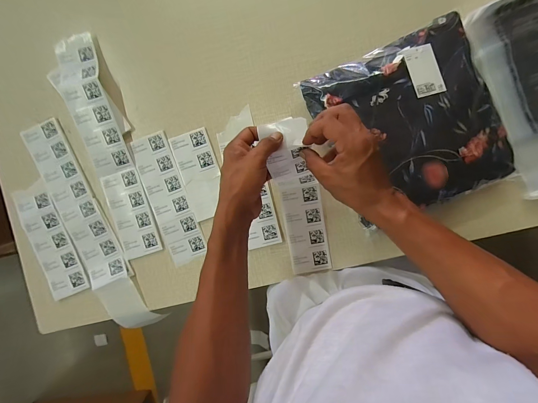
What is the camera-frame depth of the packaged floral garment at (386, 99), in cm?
42.2
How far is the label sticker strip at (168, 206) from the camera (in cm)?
46.5
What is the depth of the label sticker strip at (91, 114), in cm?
44.6
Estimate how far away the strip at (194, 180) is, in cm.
46.5
